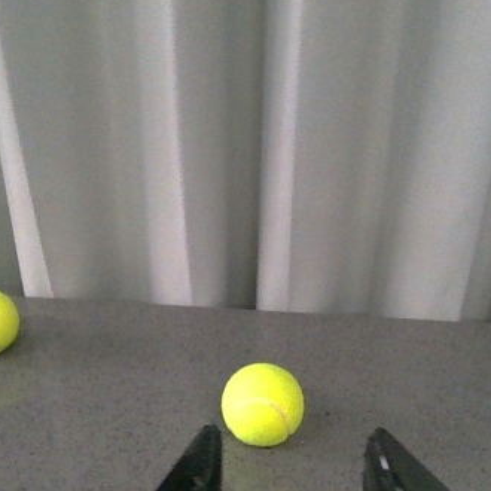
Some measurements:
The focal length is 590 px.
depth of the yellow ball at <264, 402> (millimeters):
467
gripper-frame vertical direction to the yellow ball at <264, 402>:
down
